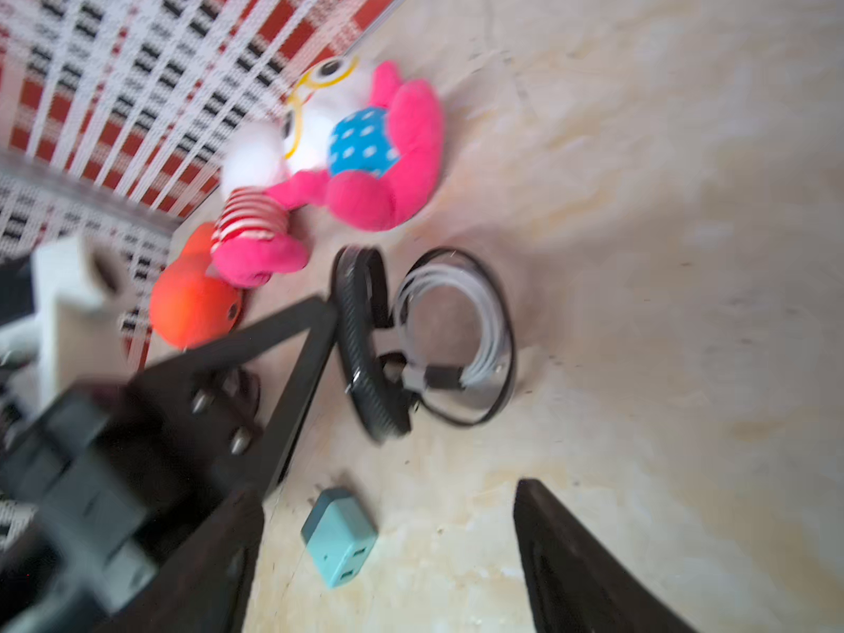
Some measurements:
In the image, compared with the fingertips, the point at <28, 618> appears lower.
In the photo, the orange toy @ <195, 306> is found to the left of the gripper.
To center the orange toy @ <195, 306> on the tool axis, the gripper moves 21.8 cm left and 8.8 cm down.
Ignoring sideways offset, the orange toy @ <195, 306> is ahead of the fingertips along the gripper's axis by 30.0 cm.
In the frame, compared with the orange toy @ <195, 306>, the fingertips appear lower.
